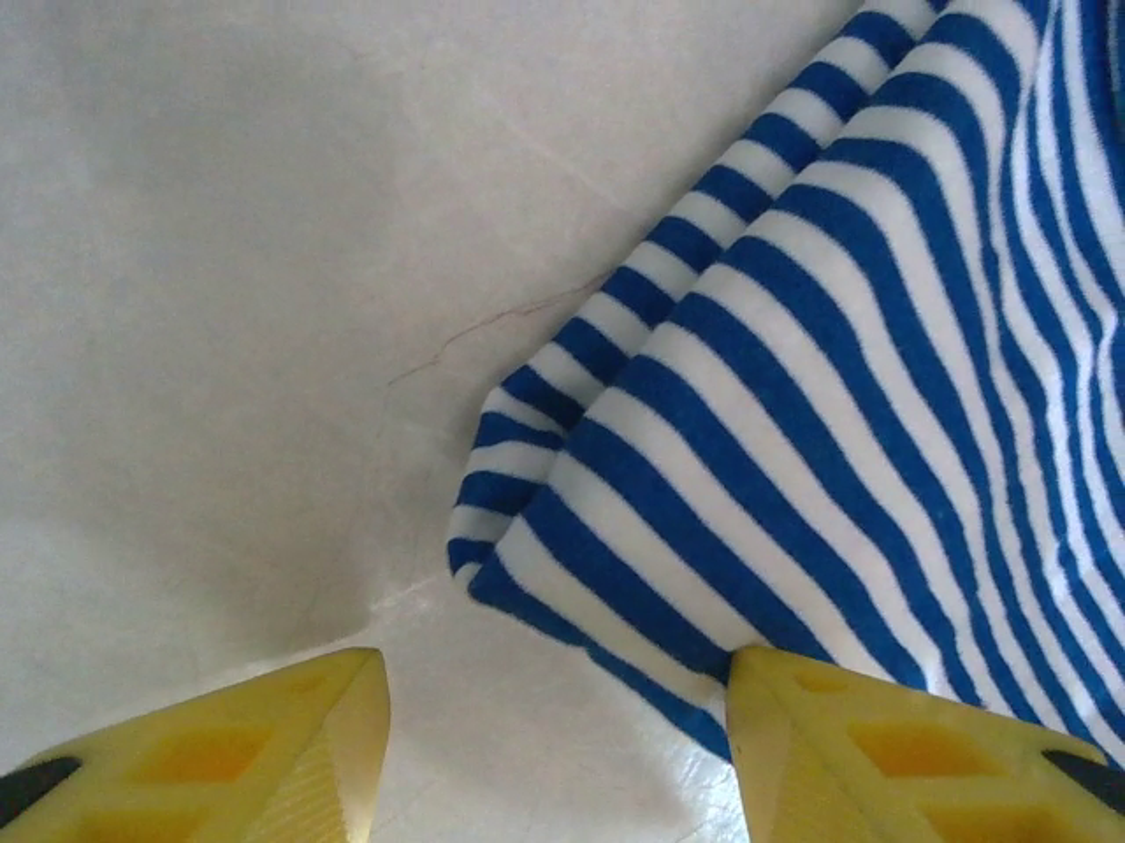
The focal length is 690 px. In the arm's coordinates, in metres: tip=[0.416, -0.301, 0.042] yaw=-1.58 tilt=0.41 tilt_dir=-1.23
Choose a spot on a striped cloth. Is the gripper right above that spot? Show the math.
Striped cloth: pixel (821, 431)
Where the gripper would land: (510, 609)
Error right in the image ≈ 0.037 m
Error up in the image ≈ 0.032 m
Image right, in the arm's axes = (cos(yaw), sin(yaw)) = (cos(-1.58), sin(-1.58)) = (-0.009, -1.000)
Image up, in the arm's axes = (-sin(yaw), cos(yaw)) = (1.000, -0.009)
Move = error right × image right + error up × image up = 0.037 × (-0.009, -1.000) + 0.032 × (1.000, -0.009) = (0.032, -0.037) m
New position = tip + move = (0.416, -0.301) + (0.032, -0.037) = (0.448, -0.338) m
Distance to move = √(0.032² + (-0.037)²) = 0.049 m
Lined up (within 0.02 m)? 0.049 ≥ 0.02, so no
